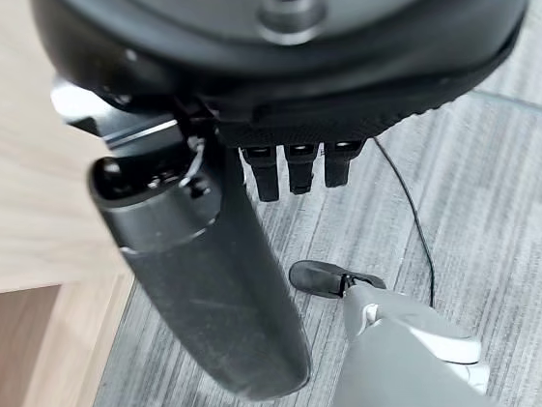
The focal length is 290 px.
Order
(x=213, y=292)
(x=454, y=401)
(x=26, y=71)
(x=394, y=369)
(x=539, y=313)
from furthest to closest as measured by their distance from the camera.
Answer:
(x=539, y=313) → (x=26, y=71) → (x=394, y=369) → (x=454, y=401) → (x=213, y=292)

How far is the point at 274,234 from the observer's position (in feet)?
1.971

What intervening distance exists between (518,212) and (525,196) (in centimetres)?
3.2

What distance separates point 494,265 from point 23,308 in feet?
2.923

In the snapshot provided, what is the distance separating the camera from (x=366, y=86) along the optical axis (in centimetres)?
5.0

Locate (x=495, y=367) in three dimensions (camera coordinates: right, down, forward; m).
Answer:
(0.416, 0.305, 0.532)

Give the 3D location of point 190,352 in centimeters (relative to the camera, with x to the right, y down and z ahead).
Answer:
(-2.1, 3.9, 7.3)

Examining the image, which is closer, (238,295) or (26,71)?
(238,295)

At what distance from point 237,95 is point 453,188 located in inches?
25.16

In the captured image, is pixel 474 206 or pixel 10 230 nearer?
pixel 10 230

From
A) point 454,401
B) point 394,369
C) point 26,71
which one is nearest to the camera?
point 454,401

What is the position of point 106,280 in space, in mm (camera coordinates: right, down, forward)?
(-306, 145, 534)

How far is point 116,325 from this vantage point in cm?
58.5

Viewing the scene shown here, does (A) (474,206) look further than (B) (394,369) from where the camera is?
Yes

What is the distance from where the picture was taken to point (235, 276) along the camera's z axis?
2.59 inches

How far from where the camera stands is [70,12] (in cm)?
3.9

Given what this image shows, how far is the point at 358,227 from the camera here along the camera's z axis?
0.585m

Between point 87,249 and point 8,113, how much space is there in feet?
0.703

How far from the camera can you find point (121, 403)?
1.900ft

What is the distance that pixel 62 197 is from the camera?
35.6cm

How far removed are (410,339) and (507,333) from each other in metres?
0.497

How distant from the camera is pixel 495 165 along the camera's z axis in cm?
57.6

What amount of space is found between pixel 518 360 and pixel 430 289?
19.7 centimetres
